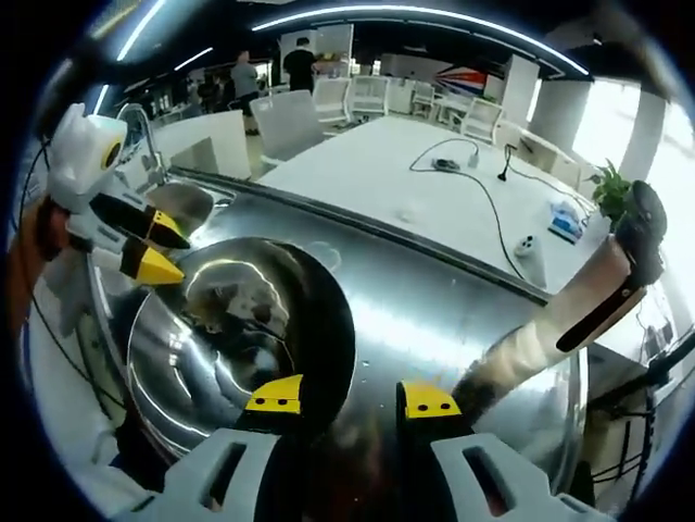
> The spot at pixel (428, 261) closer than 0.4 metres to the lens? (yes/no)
Yes
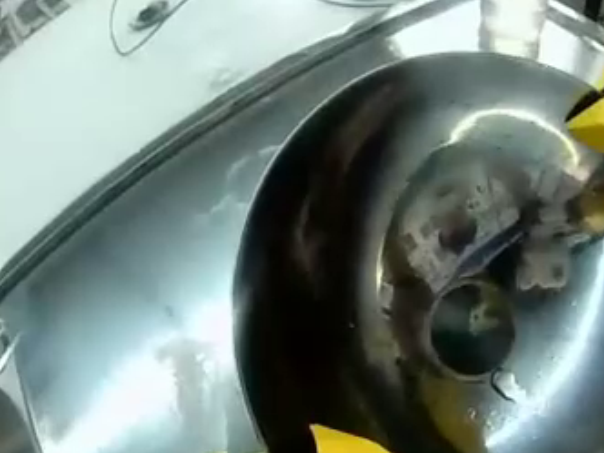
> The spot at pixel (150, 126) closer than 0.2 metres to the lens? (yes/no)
No
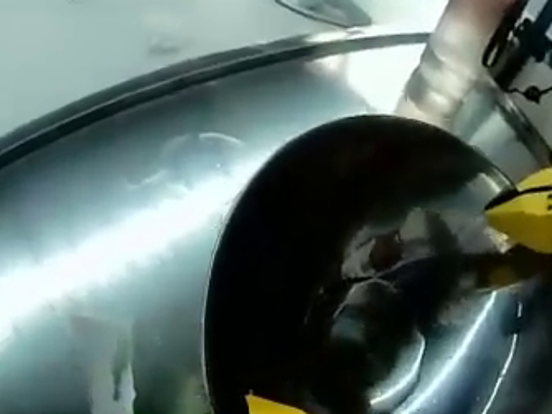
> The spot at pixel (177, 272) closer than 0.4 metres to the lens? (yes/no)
Yes
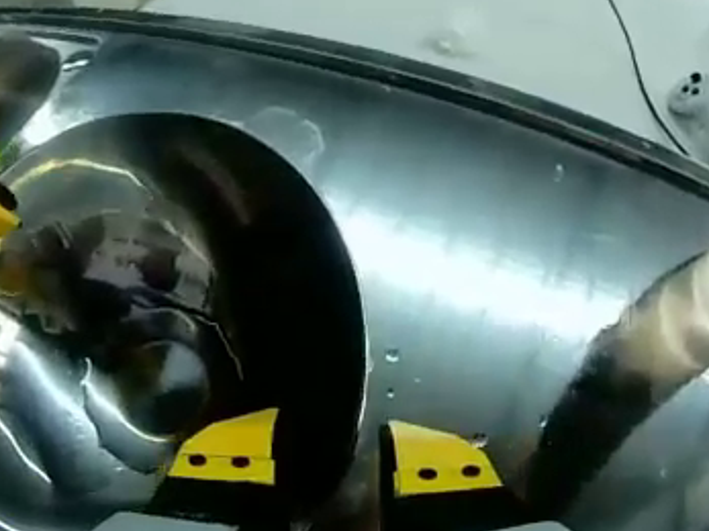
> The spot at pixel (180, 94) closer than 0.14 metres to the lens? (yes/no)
No
